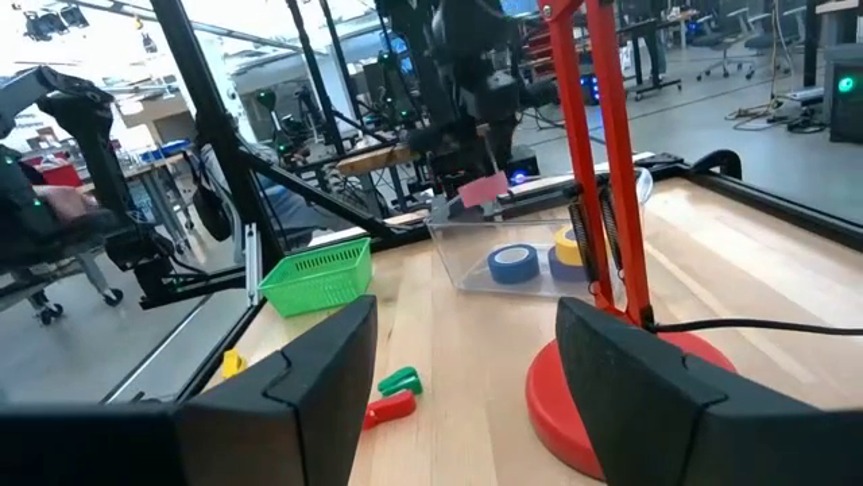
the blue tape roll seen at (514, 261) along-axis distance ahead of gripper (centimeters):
35.7
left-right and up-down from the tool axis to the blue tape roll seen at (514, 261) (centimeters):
right: 8.4 / down: 13.8
